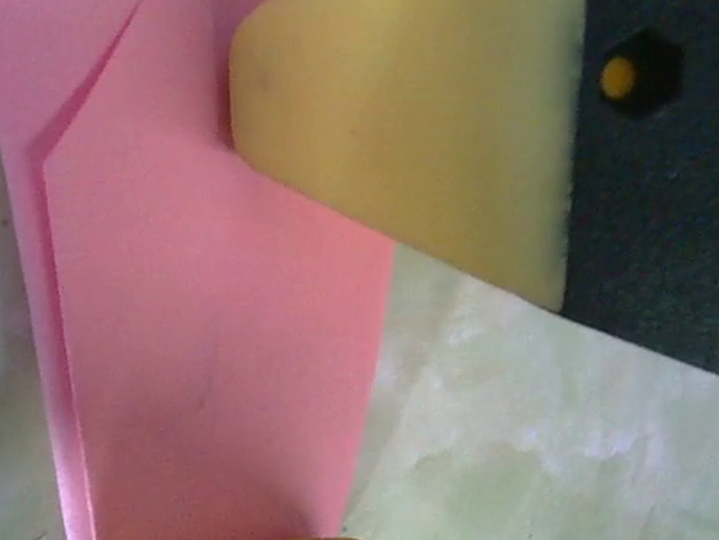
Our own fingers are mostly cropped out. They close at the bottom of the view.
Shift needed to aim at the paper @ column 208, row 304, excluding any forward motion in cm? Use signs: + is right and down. -1.3, -3.5
